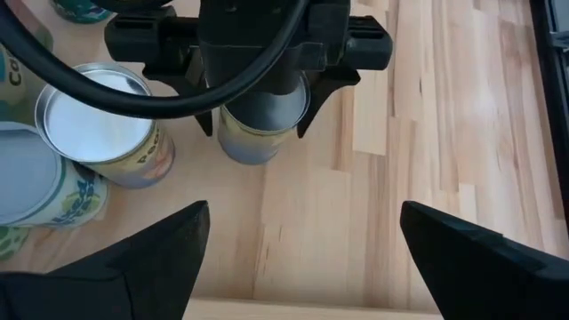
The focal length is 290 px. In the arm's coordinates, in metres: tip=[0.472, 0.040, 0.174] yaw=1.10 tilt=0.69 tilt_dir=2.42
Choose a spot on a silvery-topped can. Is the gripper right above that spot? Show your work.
Silvery-topped can: pixel (54, 195)
Going straight down, the gripper lands at: (255, 235)
Error right in the picture: about -0.137 m
Error up in the picture: about 0.017 m
Picture right, in the arm's axes = (cos(yaw), sin(yaw)) = (cos(1.10), sin(1.10)) = (0.454, 0.891)
Picture up, in the arm's axes = (-sin(yaw), cos(yaw)) = (-0.891, 0.454)
Move = error right * picture right + error up * picture up = -0.137 * (0.454, 0.891) + 0.017 * (-0.891, 0.454) = (-0.077, -0.114) m
Target = tip + move = (0.472, 0.040) + (-0.077, -0.114) = (0.395, -0.074) m
Length of the move = sqrt((-0.077)^2 + (-0.114)^2) = 0.138 m
Lined up (within 0.02 m)? 0.138 >= 0.02, so no
